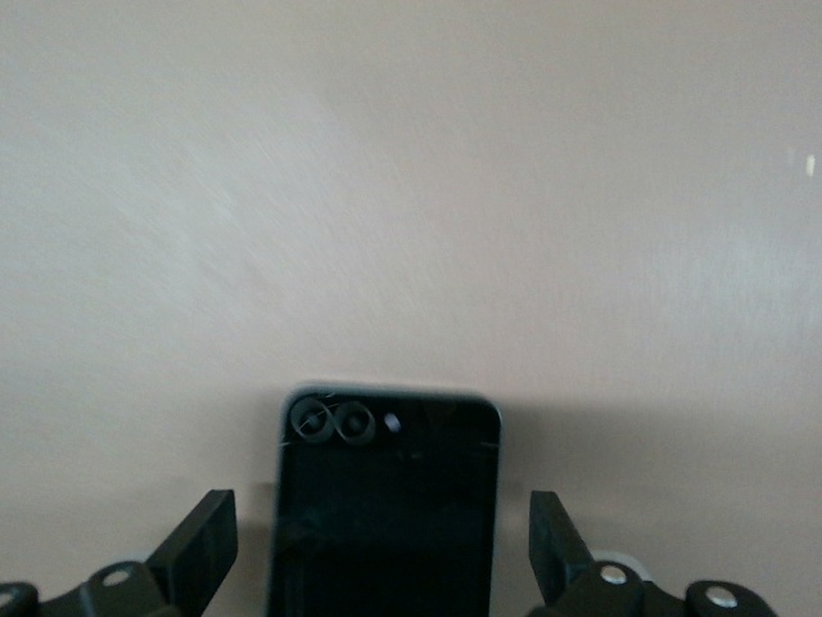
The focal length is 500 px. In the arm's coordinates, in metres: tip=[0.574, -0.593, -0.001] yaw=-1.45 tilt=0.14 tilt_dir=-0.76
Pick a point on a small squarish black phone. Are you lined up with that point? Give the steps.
Small squarish black phone: at (387, 508)
Going straight down, the gripper lands at: (383, 502)
Error right in the picture ≈ 0.001 m
Error up in the picture ≈ 0.001 m
Picture right, in the arm's axes = (cos(yaw), sin(yaw)) = (cos(-1.45), sin(-1.45)) = (0.121, -0.993)
Picture up, in the arm's axes = (-sin(yaw), cos(yaw)) = (0.993, 0.121)
Move = error right × picture right + error up × picture up = 0.001 × (0.121, -0.993) + 0.001 × (0.993, 0.121) = (0.001, -0.001) m
New position = tip + move = (0.574, -0.593) + (0.001, -0.001) = (0.575, -0.594) m
Distance to move = √(0.001² + (-0.001)²) = 0.001 m
Lined up (within 0.02 m)? 0.001 < 0.02, so yes
